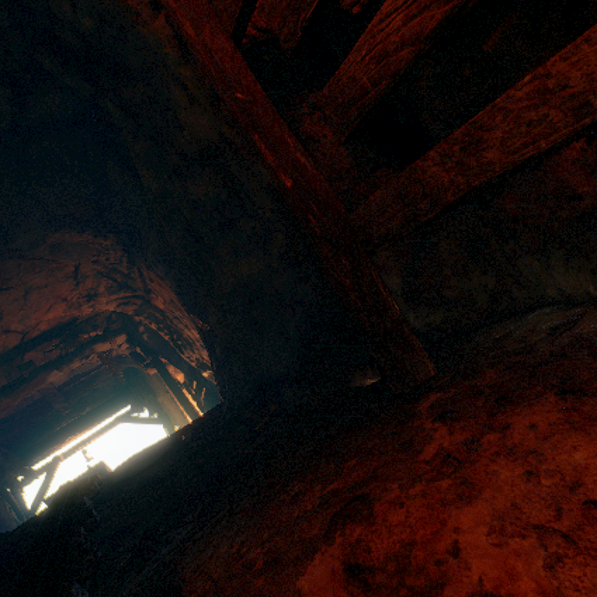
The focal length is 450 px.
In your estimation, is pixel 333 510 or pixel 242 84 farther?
pixel 242 84

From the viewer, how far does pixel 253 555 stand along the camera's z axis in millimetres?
1714

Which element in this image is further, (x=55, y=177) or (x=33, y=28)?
(x=55, y=177)

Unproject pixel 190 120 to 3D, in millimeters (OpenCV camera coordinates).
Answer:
(-1005, -1697, 4242)

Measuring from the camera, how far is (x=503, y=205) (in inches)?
89.3

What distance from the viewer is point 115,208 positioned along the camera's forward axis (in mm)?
7498

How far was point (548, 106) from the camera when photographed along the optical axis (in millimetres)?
1265

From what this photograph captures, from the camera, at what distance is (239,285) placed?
5258mm

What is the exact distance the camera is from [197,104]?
3937mm

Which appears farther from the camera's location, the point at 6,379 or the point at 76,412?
the point at 76,412

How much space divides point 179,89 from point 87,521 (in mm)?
3446

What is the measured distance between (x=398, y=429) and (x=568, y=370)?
2.26 ft

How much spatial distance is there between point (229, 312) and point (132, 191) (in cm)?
305

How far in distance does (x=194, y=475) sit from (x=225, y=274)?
237 centimetres

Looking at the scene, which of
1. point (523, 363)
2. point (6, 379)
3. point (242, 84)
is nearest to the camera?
point (523, 363)

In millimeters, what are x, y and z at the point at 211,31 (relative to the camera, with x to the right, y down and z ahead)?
(-445, -1395, 2303)

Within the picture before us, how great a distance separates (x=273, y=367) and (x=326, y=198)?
3202mm

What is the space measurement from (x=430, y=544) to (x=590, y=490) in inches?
17.1

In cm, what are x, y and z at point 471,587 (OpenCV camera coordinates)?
(40, 66, 105)

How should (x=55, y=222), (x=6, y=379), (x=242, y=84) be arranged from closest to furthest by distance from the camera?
(x=242, y=84)
(x=55, y=222)
(x=6, y=379)

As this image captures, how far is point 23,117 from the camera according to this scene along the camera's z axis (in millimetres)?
5829

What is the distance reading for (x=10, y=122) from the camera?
5.81 metres

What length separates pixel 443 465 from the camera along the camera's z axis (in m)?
1.46
